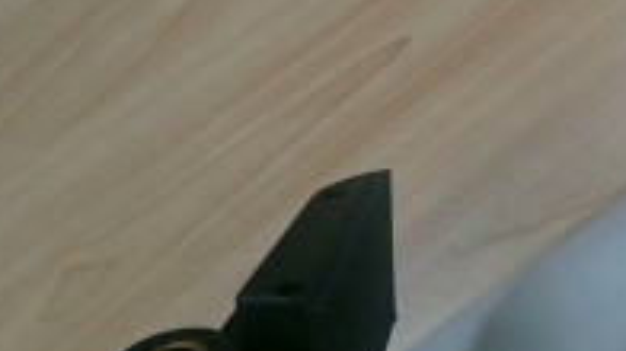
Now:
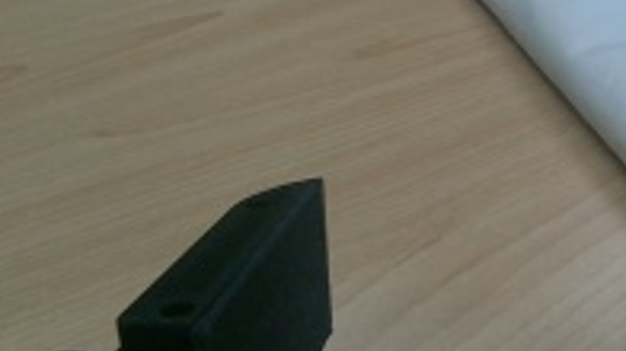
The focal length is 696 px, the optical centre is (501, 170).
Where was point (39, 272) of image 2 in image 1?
out of view
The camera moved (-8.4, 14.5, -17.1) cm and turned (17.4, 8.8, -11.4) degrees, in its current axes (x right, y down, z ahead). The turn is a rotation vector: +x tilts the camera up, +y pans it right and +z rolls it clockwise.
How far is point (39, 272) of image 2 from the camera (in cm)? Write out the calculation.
Same point in image 1: out of view, so can't triangulate
Depth ≈ 18.9 cm
